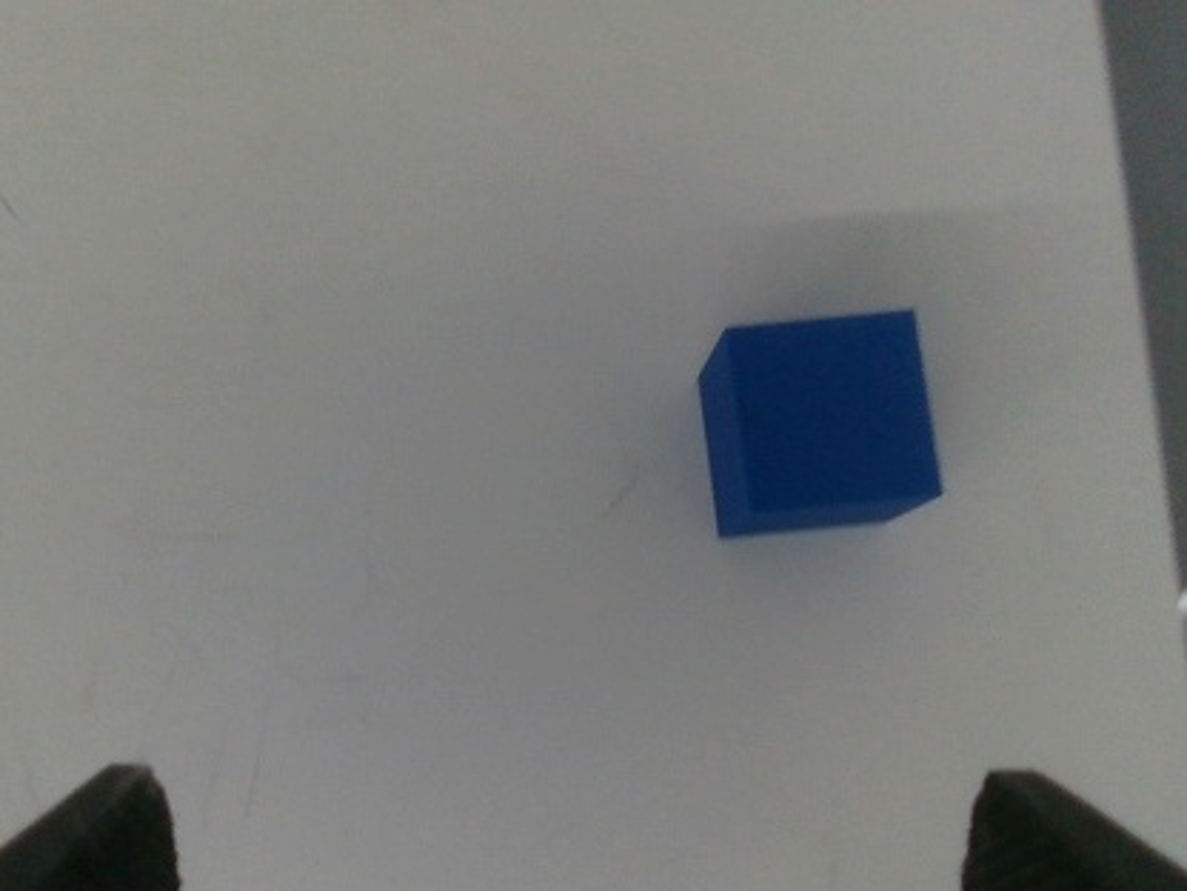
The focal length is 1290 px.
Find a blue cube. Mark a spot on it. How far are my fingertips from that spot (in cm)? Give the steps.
Where the fingertips would meet: at (574, 855), depth ≈ 11.9 cm
Blue cube: at (820, 421), depth ≈ 32.4 cm
Ahead = object depth − fingertip depth = 32.4 − 11.9 = 20.5 cm
Right of the fingertips ≈ 7.3 cm
Down from the fingertips ≈ -5.4 cm
Total distance = √(ahead² + right² + down²) = √(20.5² + 7.3² + (-5.4)²) = 22.4 cm
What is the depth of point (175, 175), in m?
0.39
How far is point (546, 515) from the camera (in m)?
0.37
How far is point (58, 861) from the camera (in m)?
0.09
